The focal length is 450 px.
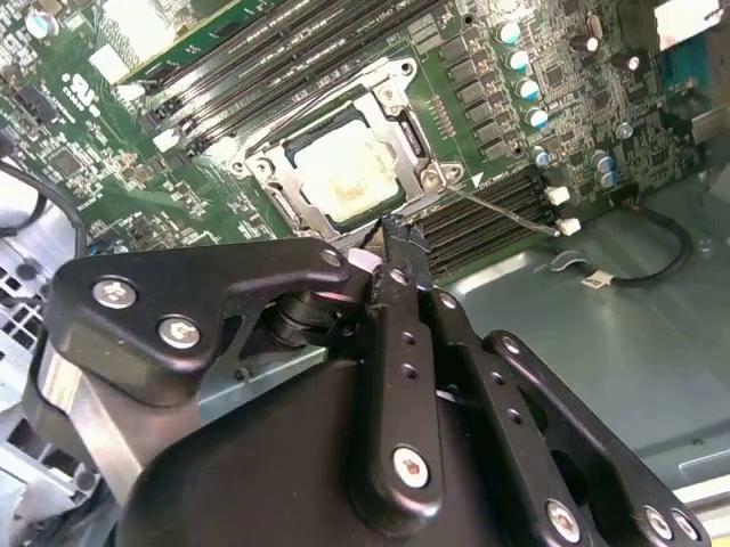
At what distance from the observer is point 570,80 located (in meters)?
0.206

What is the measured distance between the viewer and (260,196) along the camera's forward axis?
23.6cm

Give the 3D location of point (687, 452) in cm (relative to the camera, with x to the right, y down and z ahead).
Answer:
(10.4, 5.8, 14.3)

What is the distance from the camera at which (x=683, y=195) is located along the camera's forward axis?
8.77 inches

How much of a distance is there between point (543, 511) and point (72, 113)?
0.245 m

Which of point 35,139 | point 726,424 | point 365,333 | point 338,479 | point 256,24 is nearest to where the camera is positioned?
point 338,479

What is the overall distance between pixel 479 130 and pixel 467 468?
173 millimetres

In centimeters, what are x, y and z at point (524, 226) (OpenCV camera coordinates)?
(8.6, -2.4, 24.2)

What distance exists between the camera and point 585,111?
0.214 metres

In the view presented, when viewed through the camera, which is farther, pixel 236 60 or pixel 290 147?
pixel 290 147

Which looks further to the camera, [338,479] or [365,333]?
[365,333]

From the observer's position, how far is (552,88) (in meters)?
0.208

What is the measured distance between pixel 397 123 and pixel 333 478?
17.7 centimetres

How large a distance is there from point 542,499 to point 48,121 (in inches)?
9.92

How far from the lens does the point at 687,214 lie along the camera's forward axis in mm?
211

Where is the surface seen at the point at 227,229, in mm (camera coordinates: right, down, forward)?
(-73, -23, 246)

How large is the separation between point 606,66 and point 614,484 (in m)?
0.190

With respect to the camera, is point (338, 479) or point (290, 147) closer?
point (338, 479)

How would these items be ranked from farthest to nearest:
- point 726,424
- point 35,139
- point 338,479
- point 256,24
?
point 35,139
point 256,24
point 726,424
point 338,479

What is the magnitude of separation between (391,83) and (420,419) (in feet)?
0.555

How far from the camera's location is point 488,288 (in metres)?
0.256

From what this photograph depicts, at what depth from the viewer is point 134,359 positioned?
6.4 cm

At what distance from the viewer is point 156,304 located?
0.072 metres
